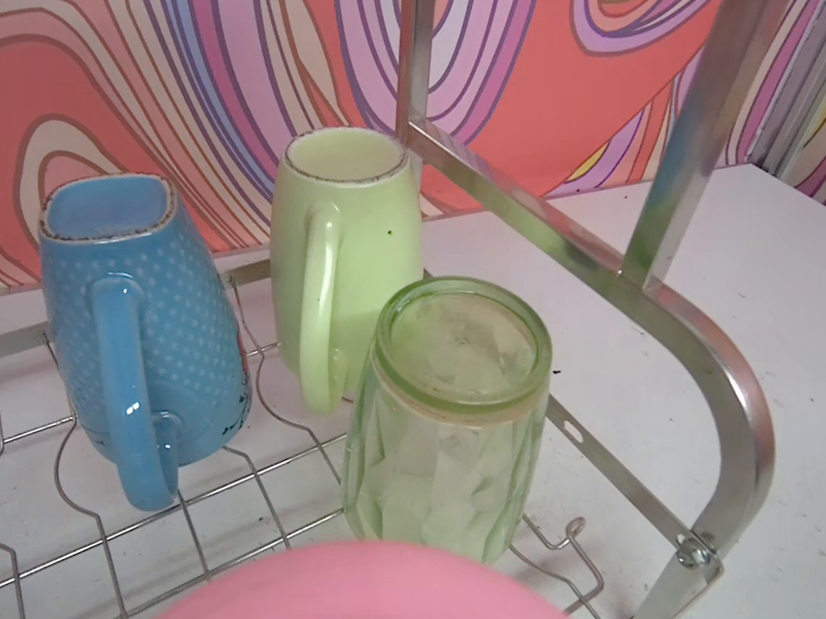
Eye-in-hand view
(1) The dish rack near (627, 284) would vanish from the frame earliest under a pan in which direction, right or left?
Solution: left
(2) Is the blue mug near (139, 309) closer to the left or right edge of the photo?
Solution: left
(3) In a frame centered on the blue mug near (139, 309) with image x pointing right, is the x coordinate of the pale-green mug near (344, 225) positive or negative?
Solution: positive
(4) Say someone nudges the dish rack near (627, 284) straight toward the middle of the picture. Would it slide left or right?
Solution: left
